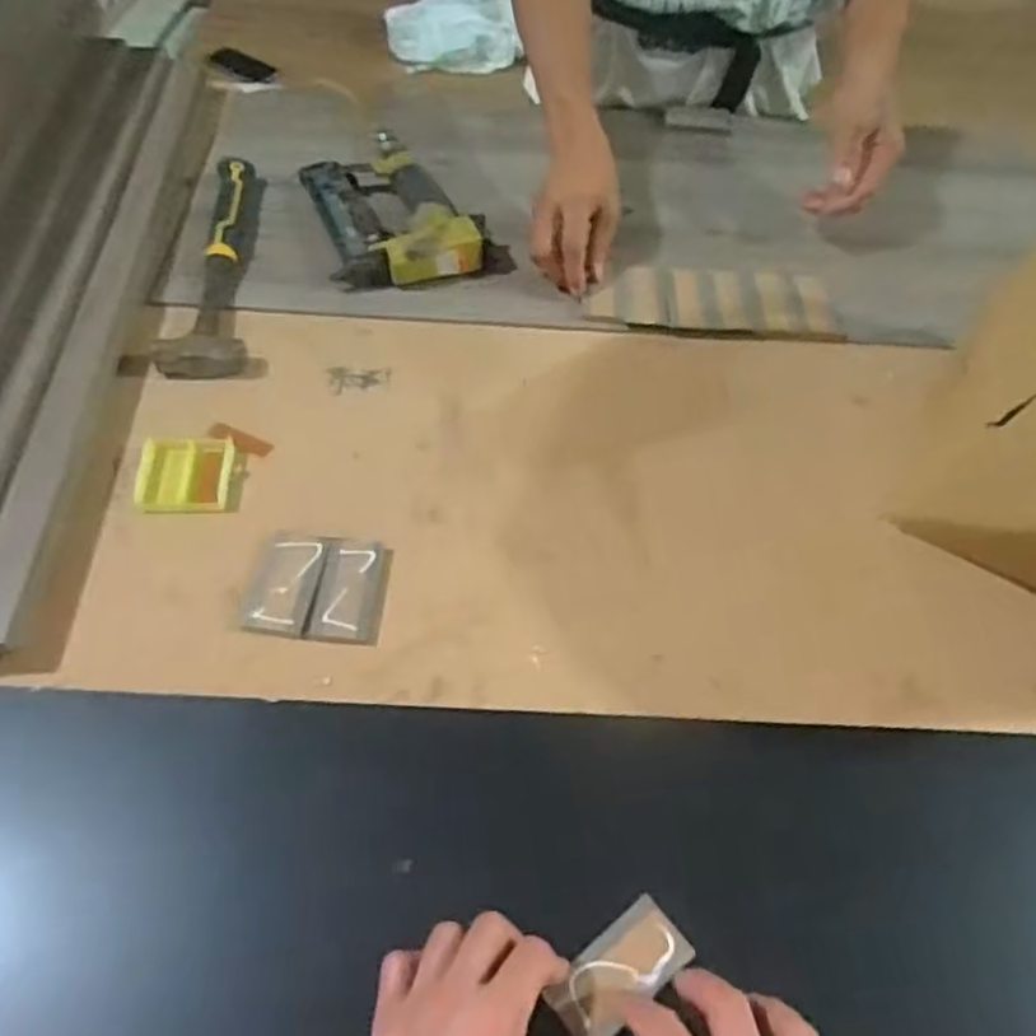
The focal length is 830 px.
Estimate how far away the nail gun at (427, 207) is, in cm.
81.1
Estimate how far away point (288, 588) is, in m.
0.577
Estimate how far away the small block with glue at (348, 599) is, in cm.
58.6
